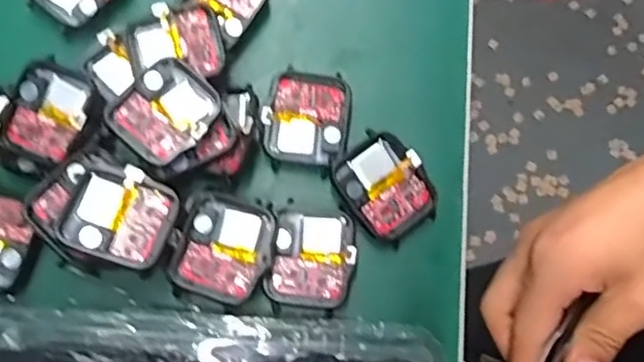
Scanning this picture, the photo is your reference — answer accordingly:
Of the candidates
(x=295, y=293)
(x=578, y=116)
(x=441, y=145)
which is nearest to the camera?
(x=295, y=293)

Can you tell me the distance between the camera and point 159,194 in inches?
10.12

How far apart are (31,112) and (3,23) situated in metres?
0.066

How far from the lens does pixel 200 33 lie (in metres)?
0.281

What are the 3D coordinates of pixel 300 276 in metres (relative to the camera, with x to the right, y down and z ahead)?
(-0.009, 0.041, 0.265)

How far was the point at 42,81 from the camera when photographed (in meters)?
0.275

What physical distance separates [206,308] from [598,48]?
39.71 inches

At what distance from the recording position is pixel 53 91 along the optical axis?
27.0 cm

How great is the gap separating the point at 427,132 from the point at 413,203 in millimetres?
40

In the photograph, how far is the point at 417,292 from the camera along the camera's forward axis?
0.275 metres

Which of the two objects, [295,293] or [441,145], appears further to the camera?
[441,145]

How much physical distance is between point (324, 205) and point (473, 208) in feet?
2.418

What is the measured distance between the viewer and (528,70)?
105.3 centimetres

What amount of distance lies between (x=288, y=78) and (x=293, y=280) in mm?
91

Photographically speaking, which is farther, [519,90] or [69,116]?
[519,90]

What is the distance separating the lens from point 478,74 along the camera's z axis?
1.050 metres

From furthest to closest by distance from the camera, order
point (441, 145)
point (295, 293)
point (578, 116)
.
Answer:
1. point (578, 116)
2. point (441, 145)
3. point (295, 293)

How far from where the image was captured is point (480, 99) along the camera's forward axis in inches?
40.83

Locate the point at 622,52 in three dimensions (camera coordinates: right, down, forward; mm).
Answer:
(517, -221, 1069)

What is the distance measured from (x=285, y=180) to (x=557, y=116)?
858mm

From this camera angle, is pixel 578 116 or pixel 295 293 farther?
pixel 578 116

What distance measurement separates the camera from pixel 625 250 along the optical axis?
0.274 metres

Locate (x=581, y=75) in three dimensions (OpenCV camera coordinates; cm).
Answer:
(44.1, -17.9, 105.5)
